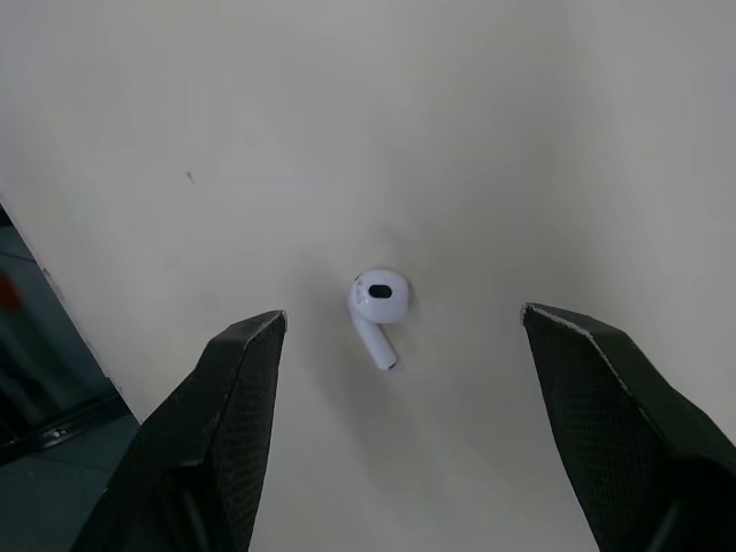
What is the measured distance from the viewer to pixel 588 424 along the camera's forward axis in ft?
0.24

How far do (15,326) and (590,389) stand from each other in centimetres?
100.3

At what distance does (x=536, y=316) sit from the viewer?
97 mm

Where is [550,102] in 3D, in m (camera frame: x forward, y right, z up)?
(0.115, 0.046, 0.045)

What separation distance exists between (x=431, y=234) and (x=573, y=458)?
64 millimetres

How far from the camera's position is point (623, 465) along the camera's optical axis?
0.06m

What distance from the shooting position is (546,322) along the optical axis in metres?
0.09

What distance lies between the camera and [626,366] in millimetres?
67

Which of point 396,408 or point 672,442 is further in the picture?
point 396,408

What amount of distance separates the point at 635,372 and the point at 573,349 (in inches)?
0.50

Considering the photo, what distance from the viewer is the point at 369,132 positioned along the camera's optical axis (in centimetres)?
11.9

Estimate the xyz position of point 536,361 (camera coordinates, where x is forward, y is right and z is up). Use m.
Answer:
(0.101, 0.037, -0.019)

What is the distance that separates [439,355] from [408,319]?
1.4 cm

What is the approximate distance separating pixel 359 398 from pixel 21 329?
3.038 ft

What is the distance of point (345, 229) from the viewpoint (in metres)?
0.12

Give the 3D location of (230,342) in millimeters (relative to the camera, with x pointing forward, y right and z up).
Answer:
(76, -24, -11)

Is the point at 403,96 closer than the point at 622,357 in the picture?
No

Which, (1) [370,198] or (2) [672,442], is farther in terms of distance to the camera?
(1) [370,198]

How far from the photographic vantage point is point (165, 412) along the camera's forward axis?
6.3cm

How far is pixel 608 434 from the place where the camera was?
0.221 feet
